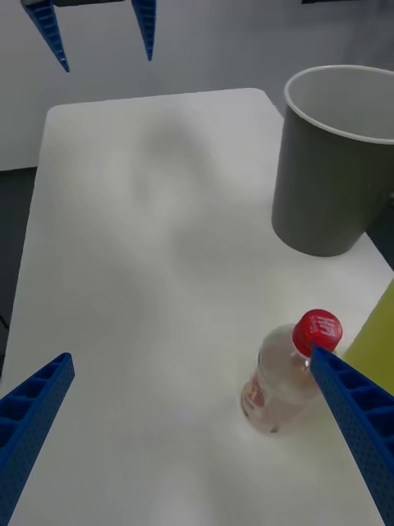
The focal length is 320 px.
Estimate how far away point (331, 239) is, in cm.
50.8
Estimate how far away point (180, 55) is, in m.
1.581
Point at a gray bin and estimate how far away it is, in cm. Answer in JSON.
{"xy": [327, 164], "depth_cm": 40.6}
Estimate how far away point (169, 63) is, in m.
1.601
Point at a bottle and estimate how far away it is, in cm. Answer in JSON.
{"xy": [284, 382], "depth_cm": 26.4}
